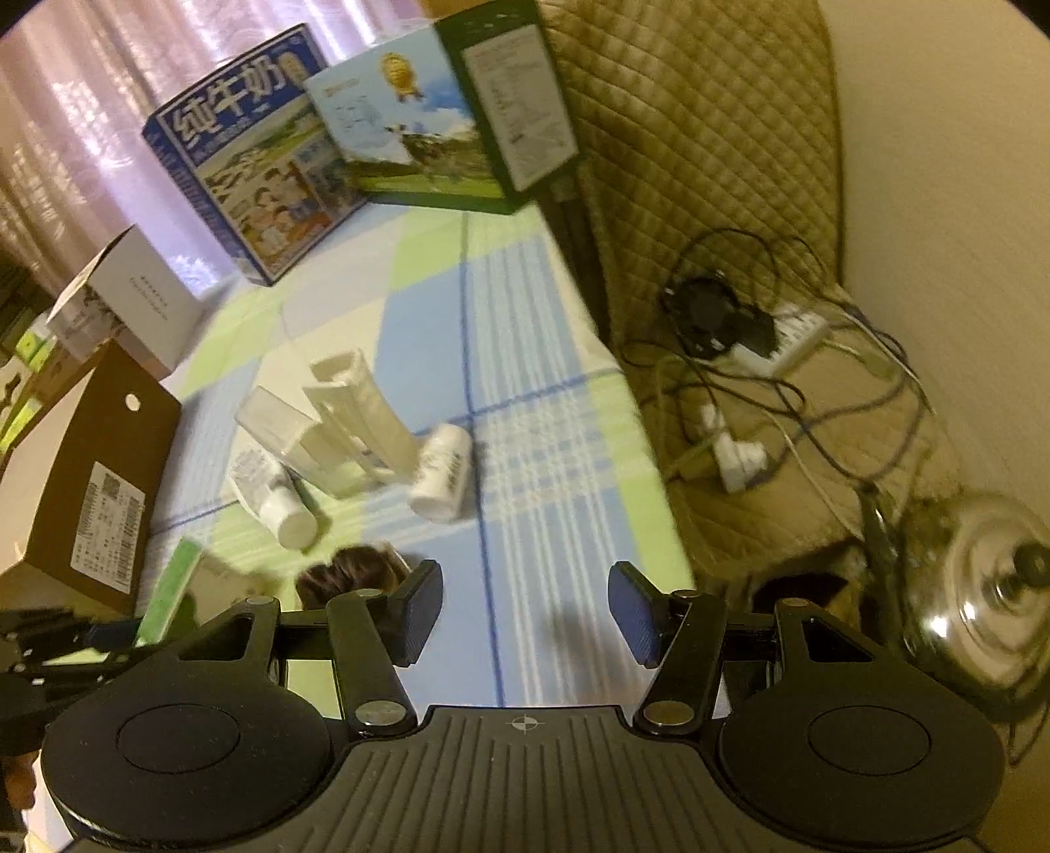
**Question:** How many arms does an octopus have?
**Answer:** Eight arms

**Question:** Looking at this picture, how long is the small white bottle near (x=443, y=479)?
**Answer:** 53mm

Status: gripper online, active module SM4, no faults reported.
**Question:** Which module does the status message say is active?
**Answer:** SM4

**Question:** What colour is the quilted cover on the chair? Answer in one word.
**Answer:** Brown

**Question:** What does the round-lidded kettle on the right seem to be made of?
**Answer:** Shiny metal

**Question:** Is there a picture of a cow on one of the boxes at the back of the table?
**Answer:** Yes, one of the boxes has a cow on it.

**Question:** Tell me the width of the small white bottle near (x=443, y=479) in the real world.
**Answer:** 27mm

